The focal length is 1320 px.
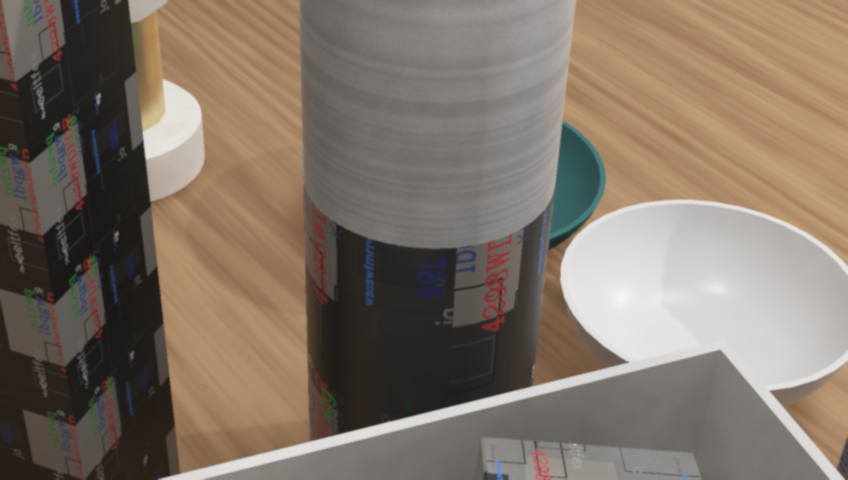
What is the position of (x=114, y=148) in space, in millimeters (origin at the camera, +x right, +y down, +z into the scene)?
(-100, -30, 425)

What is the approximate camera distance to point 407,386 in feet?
1.513

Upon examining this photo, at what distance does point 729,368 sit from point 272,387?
23.2 cm

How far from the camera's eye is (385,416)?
1.549 ft

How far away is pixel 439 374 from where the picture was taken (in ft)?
1.503

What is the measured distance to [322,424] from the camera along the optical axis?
19.68 inches

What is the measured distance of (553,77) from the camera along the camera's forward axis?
0.410 metres

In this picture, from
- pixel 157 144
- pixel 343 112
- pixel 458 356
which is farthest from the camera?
pixel 157 144

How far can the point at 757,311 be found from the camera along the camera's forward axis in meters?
0.637

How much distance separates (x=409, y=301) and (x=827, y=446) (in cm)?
23.9

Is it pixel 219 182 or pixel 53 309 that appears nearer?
pixel 53 309

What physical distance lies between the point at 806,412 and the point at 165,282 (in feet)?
1.023

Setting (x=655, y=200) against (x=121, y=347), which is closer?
(x=121, y=347)

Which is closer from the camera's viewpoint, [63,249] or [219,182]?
[63,249]

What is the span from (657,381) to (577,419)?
0.030 metres

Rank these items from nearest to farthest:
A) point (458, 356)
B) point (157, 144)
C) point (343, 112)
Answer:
point (343, 112) → point (458, 356) → point (157, 144)

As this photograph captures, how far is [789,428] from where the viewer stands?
414mm

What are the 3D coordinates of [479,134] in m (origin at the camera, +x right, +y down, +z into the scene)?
(0.017, -0.032, 0.402)

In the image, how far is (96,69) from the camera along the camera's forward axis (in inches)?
15.89

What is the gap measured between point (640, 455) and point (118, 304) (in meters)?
0.185

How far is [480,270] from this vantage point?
0.435m

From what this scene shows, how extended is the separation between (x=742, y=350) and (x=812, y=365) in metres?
0.036

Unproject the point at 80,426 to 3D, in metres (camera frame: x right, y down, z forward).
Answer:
(-0.117, 0.064, 0.449)
